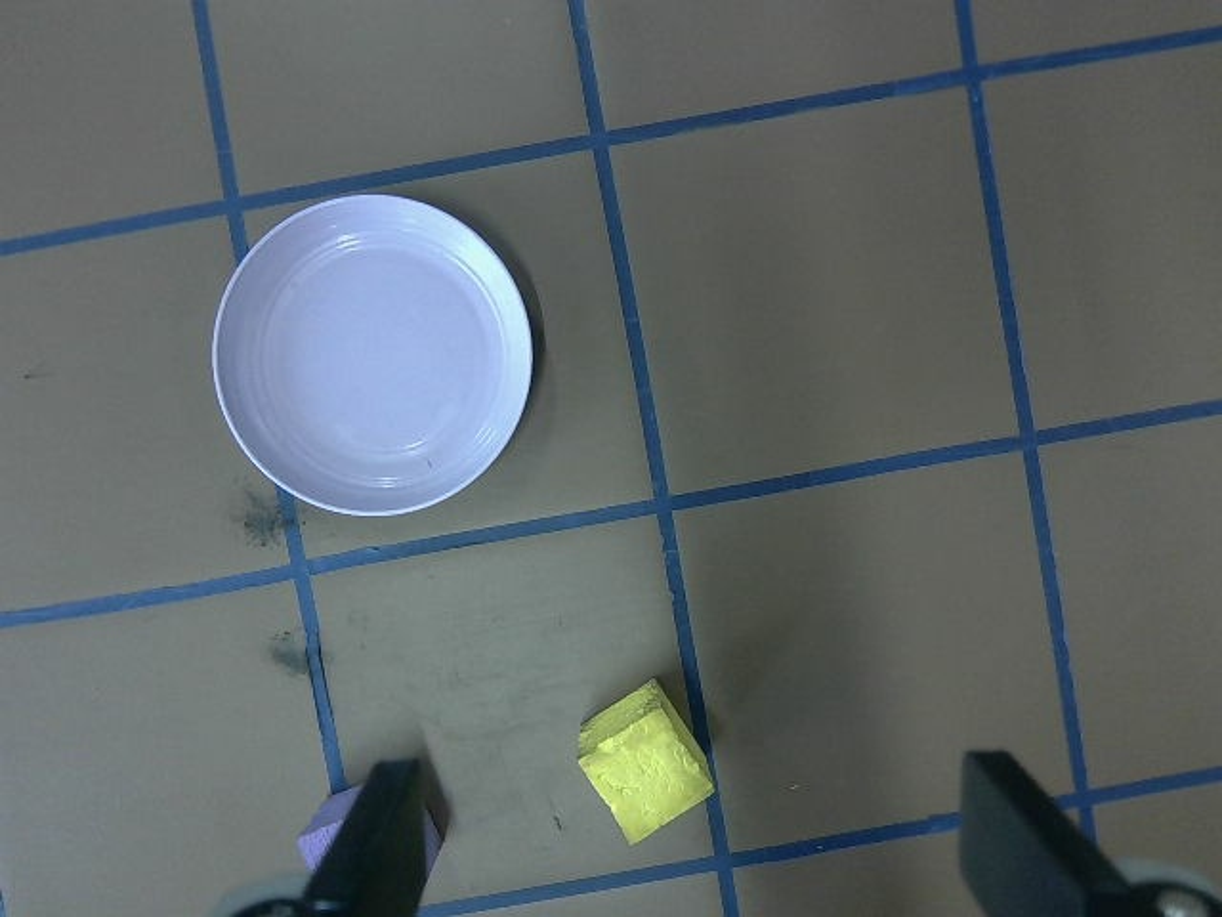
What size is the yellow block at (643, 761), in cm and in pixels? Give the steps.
Actual size ≈ 7.5 cm
Opposite edges: (610, 708), (677, 815)
Size in the image = √((677 − 610)² + (815 − 708)²) = 126 px
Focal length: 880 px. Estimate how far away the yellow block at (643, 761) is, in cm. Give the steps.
Distance from the camera = focal length × actual size / size in the image = 880 × 7.5 / 126 = 52.4 cm
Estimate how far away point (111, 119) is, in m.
0.57
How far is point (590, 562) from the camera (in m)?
0.57
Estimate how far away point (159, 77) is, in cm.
56.8
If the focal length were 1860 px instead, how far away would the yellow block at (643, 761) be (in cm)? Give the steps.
Distance from the camera = focal length × actual size / size in the image = 1860 × 7.5 / 126 = 110.7 cm
